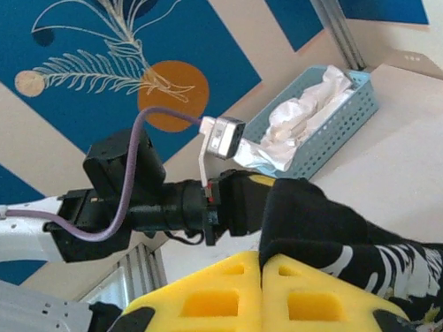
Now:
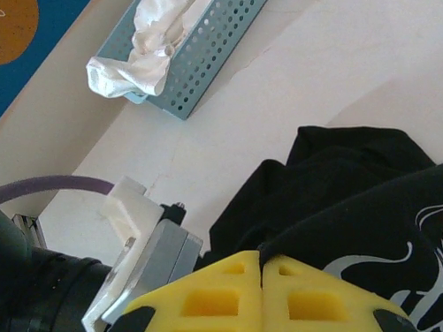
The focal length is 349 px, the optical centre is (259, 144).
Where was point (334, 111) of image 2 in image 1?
[414, 205]
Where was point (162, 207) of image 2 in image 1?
moved
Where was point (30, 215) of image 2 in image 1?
[149, 248]
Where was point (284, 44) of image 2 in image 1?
[379, 152]
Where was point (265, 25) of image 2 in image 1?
[365, 136]
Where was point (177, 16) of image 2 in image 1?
[302, 120]
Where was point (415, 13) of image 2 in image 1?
out of view
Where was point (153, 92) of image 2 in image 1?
[282, 168]
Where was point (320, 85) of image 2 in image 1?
[405, 185]
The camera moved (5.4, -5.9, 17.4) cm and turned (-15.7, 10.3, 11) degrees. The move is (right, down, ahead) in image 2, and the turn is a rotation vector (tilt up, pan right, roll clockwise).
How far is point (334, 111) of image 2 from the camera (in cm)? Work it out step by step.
Same point in image 1: (414, 205)
Lens distortion: small
Corrected for the turn = (414, 205) rotated by (15.7, -10.3, -11) degrees = (343, 85)
Parallax in y = 85 - 111 = -26 px
Pixels from centre = 85 - 144 = -59 px
Depth = (focal length * move down - pixels from centre * move ahead) / parallax = (349 * (-5.9) - (-59) * 17.4) / (-26) = (-2059.1 - (-1026.6)) / (-26) = -1032.5 / (-26) = 39.7 cm
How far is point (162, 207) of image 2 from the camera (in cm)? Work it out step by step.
Same point in image 1: it moved, so can't triangulate
Depth ~ 17.7 cm
